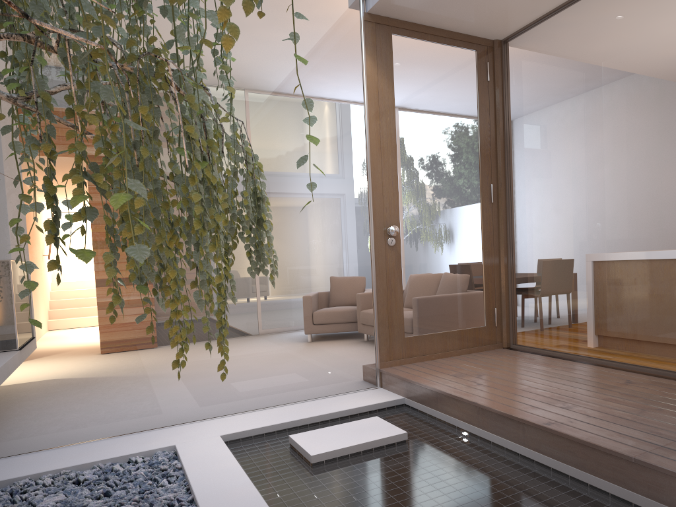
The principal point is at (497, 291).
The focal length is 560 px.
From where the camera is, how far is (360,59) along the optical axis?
379 cm

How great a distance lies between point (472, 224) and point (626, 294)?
1434 millimetres

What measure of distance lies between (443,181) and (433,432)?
198cm

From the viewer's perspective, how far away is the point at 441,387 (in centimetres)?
327

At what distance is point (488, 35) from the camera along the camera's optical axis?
4293 mm

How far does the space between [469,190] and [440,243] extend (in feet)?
1.61

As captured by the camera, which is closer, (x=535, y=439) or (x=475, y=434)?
(x=535, y=439)

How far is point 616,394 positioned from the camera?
2.93 metres

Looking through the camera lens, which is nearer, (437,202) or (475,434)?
(475,434)

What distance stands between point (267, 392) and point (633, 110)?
2851 mm

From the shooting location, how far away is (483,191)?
14.4 feet

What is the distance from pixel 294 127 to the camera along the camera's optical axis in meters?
3.56

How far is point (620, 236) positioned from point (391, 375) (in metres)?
1.78

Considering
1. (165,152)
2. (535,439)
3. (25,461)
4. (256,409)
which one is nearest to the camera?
(535,439)

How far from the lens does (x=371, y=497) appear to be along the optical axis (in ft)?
7.36

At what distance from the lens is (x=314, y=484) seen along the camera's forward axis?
2407 mm

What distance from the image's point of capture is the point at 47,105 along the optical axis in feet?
3.17

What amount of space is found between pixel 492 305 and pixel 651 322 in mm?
1484

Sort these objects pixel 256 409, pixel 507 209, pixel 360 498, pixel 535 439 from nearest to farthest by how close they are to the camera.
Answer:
pixel 360 498
pixel 535 439
pixel 256 409
pixel 507 209

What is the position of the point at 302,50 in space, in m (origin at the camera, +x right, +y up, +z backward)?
(-1.27, 1.55, -3.57)

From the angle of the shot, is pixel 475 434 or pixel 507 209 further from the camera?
pixel 507 209

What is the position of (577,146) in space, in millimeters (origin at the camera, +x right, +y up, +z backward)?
(552, 987, -3784)

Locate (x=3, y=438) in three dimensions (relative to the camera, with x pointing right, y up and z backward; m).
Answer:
(-2.46, -0.74, -2.80)
